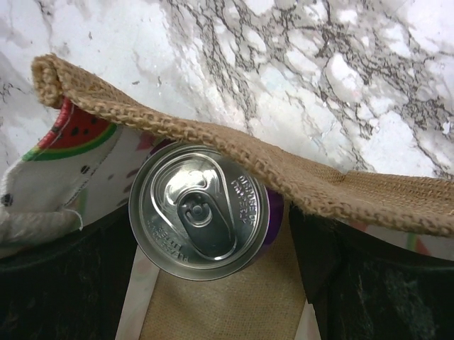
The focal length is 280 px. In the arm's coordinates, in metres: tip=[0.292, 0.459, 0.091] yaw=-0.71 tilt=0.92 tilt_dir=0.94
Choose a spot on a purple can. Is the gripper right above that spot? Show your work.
Purple can: at (203, 219)
Where the gripper would land: (215, 205)
Gap right in the picture: about 0.002 m
Gap up in the picture: about -0.001 m
Picture right, in the arm's axes = (cos(yaw), sin(yaw)) = (cos(-0.71), sin(-0.71)) = (0.758, -0.652)
Picture up, in the arm's axes = (-sin(yaw), cos(yaw)) = (0.652, 0.758)
Move = gap right * picture right + gap up * picture up = 0.002 * (0.758, -0.652) + (-0.001) * (0.652, 0.758) = (0.001, -0.002) m
Target = tip + move = (0.292, 0.459) + (0.001, -0.002) = (0.293, 0.457) m
Length of the move = sqrt(0.001^2 + (-0.002)^2) = 0.002 m
Lined up (within 0.02 m)? 0.002 < 0.02, so yes
